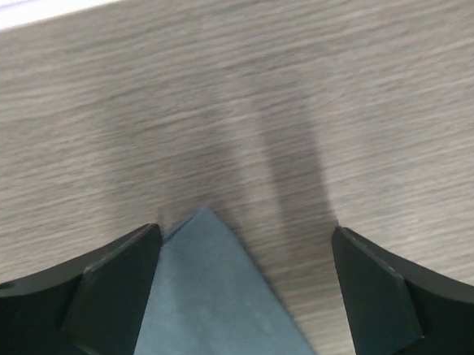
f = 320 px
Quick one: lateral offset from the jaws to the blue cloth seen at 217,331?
Looks like 1.3 centimeters to the left.

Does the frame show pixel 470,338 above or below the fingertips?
In the frame, pixel 470,338 is below the fingertips.

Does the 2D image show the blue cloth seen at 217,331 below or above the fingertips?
The blue cloth seen at 217,331 appears below the fingertips in the 2D image.

